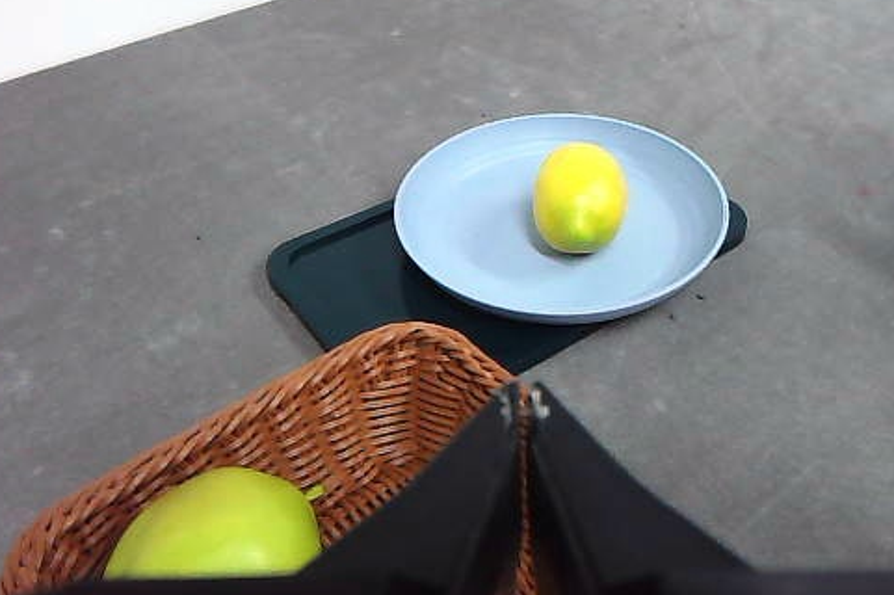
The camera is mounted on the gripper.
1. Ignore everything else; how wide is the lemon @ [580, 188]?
5.5 centimetres.
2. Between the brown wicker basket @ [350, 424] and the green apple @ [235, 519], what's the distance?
9.1 centimetres.
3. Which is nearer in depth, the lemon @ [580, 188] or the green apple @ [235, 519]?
The green apple.
